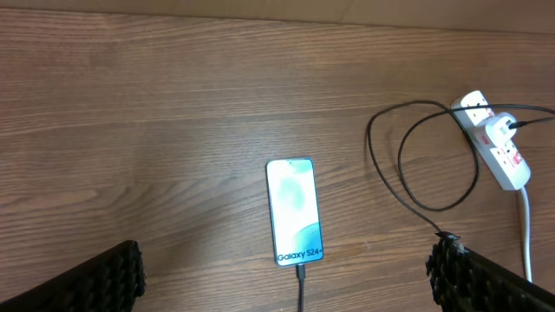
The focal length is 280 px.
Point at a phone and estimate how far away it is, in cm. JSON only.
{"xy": [290, 172], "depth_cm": 43.6}
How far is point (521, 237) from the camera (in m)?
0.551
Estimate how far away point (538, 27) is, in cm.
62.2
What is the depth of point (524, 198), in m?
0.548
